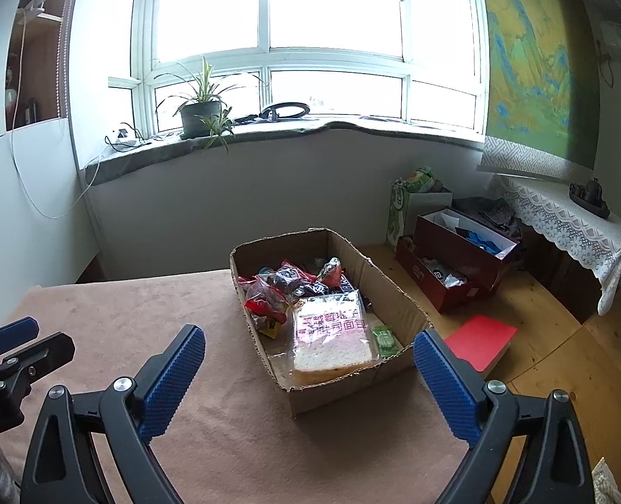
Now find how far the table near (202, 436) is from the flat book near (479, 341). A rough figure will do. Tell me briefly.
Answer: approx 61 centimetres
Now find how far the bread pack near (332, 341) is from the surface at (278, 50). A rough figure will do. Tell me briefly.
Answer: approx 159 centimetres
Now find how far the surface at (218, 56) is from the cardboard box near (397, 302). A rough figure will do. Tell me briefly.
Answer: approx 156 centimetres
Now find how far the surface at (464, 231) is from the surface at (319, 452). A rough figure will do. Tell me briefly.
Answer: approx 79 centimetres
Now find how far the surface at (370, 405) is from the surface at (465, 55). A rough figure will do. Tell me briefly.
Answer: approx 224 centimetres
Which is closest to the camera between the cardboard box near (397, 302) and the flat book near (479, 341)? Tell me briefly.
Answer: Closer: the cardboard box
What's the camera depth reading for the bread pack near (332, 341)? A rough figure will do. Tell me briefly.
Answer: Maybe 27 centimetres.
